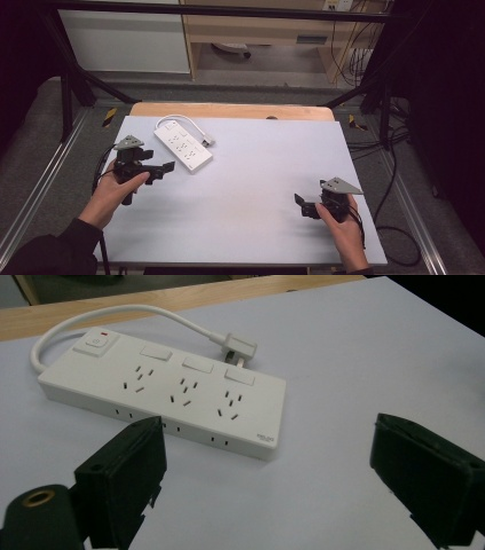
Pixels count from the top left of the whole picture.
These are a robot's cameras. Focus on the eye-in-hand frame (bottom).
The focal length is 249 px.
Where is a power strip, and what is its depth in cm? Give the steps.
Pixel: (166, 398)
Endpoints: (58, 358), (280, 422)
Span in the image = √((280 − 58)² + (422 − 358)²) = 231 px
Physical span ≈ 21.3 cm
Distance = focal length × physical span ÷ span in the image = 249 × 21.3 ÷ 231 = 23.0 cm
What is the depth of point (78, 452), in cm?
20.4
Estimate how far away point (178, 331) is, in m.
0.32
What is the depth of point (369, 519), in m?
0.21
